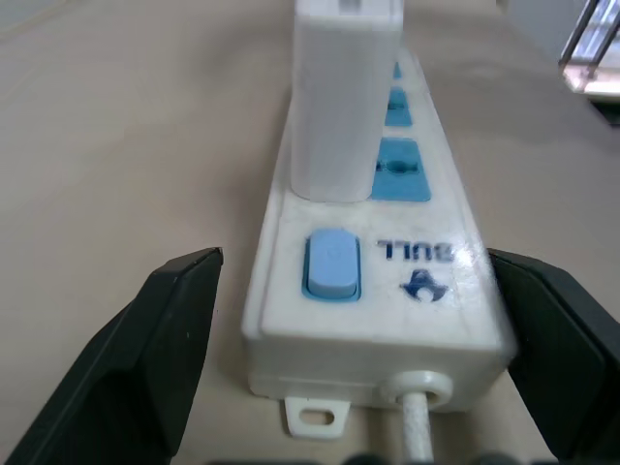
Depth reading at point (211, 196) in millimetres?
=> 149 mm
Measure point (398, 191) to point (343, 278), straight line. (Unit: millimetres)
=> 39 mm
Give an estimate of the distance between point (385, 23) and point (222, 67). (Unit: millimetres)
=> 183 mm
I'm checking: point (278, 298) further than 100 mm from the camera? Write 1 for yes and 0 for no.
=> 0
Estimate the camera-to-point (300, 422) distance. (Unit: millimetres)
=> 92 mm
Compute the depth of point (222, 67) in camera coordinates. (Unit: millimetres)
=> 233 mm
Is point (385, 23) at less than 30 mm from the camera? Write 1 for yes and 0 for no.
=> 0
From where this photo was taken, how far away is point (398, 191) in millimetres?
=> 111 mm
